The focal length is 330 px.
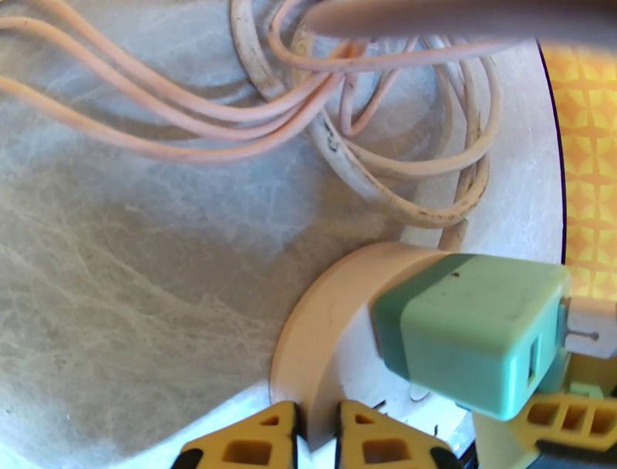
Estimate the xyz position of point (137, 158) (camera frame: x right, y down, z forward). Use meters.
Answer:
(-0.044, -0.023, 0.072)

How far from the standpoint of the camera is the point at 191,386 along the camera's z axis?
88 mm

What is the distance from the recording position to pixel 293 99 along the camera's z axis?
0.084 meters

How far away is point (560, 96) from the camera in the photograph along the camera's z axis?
0.340 meters

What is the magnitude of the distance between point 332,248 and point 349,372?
0.043m

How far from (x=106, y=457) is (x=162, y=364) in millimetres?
44

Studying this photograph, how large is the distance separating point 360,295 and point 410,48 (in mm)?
113

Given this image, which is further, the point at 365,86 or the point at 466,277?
the point at 365,86

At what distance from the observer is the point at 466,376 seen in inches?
2.40

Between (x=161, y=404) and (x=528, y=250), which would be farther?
(x=528, y=250)

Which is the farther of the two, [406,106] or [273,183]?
[406,106]

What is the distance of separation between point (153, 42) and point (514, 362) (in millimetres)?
115

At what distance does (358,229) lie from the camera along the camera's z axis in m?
0.117

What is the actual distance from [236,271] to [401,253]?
51mm

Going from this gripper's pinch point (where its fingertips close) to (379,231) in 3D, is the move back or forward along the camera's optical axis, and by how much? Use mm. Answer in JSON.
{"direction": "forward", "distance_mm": 33}

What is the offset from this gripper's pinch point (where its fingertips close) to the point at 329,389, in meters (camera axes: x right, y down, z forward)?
(0.003, -0.010, -0.008)

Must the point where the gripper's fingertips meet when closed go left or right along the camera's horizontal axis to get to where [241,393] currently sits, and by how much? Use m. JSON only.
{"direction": "left", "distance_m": 0.025}

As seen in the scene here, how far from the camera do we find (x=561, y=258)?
39.8 cm

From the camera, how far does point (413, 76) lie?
127mm

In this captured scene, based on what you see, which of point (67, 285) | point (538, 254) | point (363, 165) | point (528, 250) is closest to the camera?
point (67, 285)

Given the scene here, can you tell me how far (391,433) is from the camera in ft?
0.226

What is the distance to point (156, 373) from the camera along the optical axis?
0.081 m

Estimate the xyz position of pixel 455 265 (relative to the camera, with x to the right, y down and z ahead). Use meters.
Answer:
(0.042, 0.005, 0.087)

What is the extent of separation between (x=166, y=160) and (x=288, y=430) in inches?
2.95

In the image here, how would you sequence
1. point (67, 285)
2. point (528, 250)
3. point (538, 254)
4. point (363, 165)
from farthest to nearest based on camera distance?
point (538, 254), point (528, 250), point (363, 165), point (67, 285)

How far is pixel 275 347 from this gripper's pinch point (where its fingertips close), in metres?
0.024

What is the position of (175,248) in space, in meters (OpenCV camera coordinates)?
(-0.036, 0.000, 0.081)
